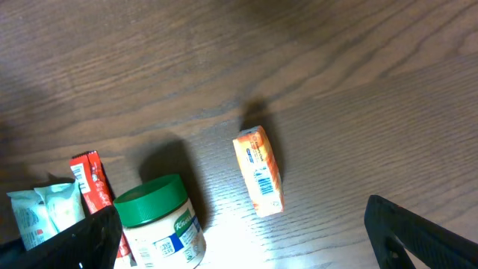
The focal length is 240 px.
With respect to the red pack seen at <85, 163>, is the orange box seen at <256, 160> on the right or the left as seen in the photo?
Right.
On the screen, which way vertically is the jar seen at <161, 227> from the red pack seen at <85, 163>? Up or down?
Down.
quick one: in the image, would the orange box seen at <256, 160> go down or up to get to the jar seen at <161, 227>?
Down.
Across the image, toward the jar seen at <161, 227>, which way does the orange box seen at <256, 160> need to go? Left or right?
Left.
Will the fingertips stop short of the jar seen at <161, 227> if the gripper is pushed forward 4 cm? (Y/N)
Y.
